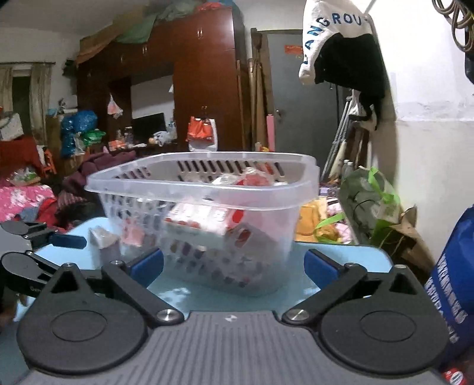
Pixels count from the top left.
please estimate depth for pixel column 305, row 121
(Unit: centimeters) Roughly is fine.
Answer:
About 237 cm.
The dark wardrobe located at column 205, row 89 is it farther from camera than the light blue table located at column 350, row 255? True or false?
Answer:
True.
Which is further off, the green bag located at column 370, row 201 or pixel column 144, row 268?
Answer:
The green bag located at column 370, row 201.
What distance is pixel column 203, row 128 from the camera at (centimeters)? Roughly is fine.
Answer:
About 230 cm.
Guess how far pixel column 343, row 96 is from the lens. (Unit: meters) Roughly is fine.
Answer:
About 2.17 m.
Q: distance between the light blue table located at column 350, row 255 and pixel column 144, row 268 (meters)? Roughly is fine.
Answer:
About 0.28 m.
